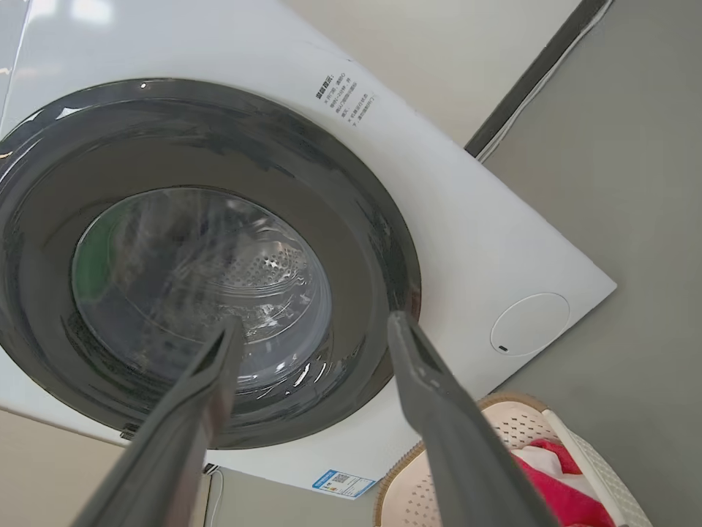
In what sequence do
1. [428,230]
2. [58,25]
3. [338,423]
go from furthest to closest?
[338,423] → [428,230] → [58,25]

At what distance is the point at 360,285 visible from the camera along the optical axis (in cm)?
37.8

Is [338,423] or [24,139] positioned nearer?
[24,139]

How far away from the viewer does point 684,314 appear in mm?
448

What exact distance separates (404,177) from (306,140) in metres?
0.100

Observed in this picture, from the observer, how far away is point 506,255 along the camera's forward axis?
1.391ft

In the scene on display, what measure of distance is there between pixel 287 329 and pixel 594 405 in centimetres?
40.2

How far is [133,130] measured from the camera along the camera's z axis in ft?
0.855

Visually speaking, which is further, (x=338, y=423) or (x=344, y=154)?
(x=338, y=423)

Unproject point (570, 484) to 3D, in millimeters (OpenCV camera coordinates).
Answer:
(209, 211, 354)

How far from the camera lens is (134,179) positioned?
28.5 centimetres

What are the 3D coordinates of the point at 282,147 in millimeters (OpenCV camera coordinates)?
(-56, -94, 285)

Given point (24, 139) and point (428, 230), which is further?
point (428, 230)

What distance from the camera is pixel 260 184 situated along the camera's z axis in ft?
0.988

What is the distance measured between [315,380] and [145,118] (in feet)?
1.161

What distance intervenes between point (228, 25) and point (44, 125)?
163 mm

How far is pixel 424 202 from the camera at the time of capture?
355 mm

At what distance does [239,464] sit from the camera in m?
0.577

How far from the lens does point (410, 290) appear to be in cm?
39.6

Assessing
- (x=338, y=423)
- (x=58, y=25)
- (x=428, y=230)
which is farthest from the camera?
(x=338, y=423)

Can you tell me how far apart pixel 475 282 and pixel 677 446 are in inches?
10.43

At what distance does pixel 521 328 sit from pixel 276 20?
0.461m

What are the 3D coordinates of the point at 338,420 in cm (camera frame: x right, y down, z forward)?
(-1.8, 22.0, 50.0)
